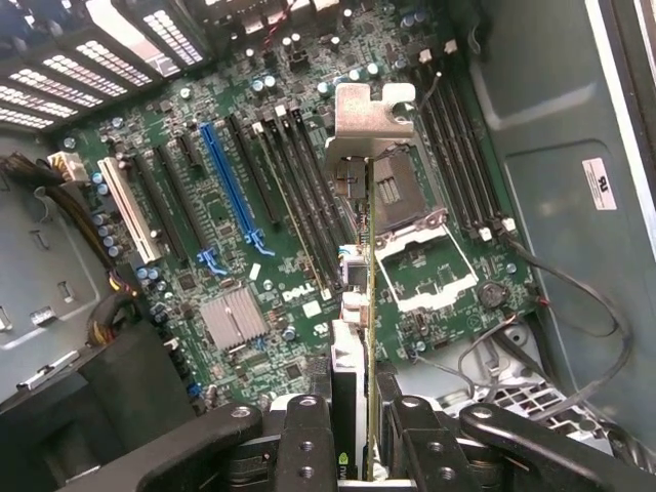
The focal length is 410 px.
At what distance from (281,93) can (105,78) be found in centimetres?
12.3

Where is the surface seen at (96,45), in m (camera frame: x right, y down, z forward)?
(-0.130, -0.116, 0.225)

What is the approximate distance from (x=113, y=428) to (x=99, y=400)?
0.061 feet

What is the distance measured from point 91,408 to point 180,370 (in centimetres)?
11.8

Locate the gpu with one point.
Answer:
[356, 309]

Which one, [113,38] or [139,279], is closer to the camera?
[113,38]

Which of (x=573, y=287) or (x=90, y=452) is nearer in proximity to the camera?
(x=90, y=452)

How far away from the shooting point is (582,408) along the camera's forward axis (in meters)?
0.34

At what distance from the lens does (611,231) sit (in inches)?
9.05

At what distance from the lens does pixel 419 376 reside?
1.209ft

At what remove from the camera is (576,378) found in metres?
0.34

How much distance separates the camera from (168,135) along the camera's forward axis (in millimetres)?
318

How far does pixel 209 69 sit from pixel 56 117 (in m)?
0.12

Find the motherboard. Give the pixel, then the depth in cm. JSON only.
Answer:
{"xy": [237, 236], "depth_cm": 33.0}

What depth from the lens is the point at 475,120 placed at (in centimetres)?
32.1

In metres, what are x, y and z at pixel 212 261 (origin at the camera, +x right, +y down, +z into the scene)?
(-0.091, 0.009, 0.320)

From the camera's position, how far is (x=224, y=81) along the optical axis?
0.31 m

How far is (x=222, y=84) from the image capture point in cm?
31.3

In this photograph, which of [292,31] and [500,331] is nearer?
[292,31]
